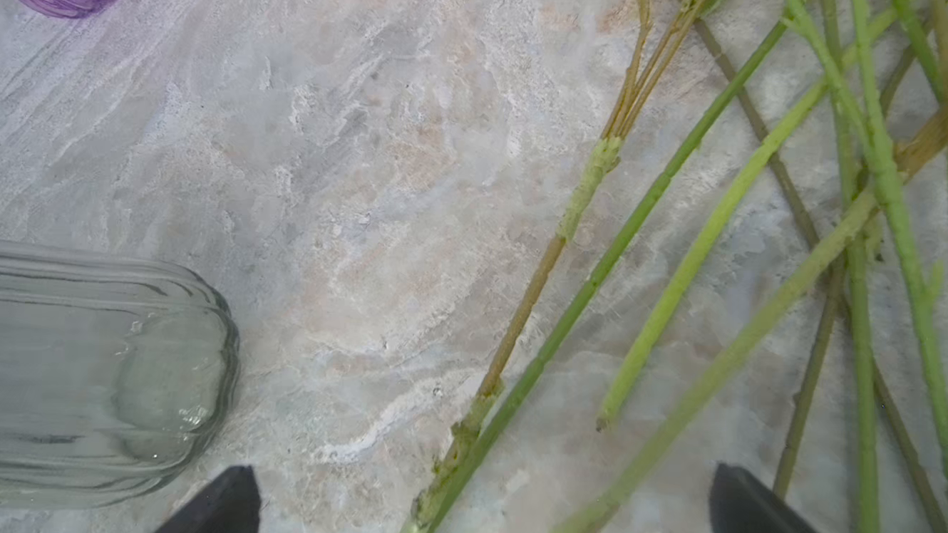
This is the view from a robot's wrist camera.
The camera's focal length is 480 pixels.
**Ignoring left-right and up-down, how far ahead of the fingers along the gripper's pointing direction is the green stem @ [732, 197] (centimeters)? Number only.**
11.9

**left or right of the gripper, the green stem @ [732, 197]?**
right

